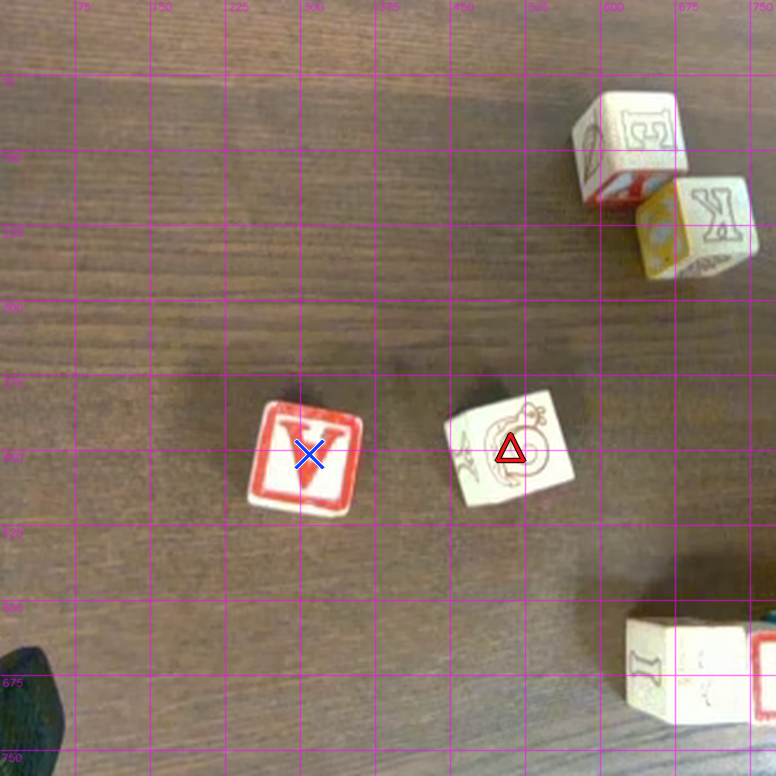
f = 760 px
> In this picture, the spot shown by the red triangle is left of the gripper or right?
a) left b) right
b
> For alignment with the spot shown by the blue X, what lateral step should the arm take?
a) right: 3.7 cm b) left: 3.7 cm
b
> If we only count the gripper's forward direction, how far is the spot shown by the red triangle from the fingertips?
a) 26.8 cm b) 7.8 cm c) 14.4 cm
c
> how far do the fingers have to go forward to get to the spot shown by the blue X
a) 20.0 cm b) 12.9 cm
b
